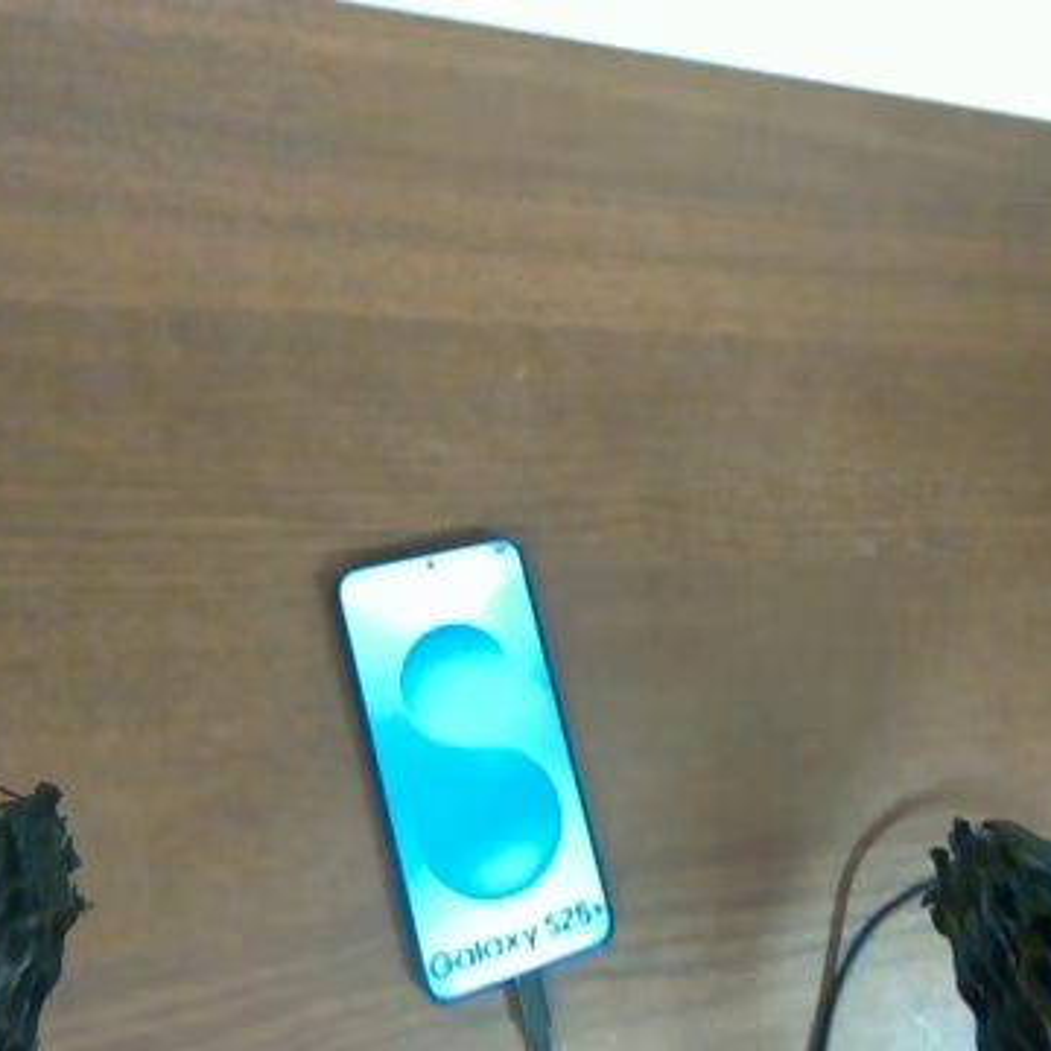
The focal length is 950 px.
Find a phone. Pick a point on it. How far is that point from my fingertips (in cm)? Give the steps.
Where the fingertips would meet: at (514, 862), depth ≈ 9.5 cm
Phone: at (459, 705), depth ≈ 35.4 cm
Ahead = object depth - fingertip depth = 35.4 - 9.5 = 25.9 cm
Right of the fingertips ≈ -2.3 cm
Down from the fingertips ≈ 3.2 cm
Straight-line distance = √(ahead² + right² + down²) = √(25.9² + (-2.3)² + 3.2²) = 26.2 cm
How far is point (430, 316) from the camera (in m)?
0.394
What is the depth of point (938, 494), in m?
0.465
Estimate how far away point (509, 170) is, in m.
0.421
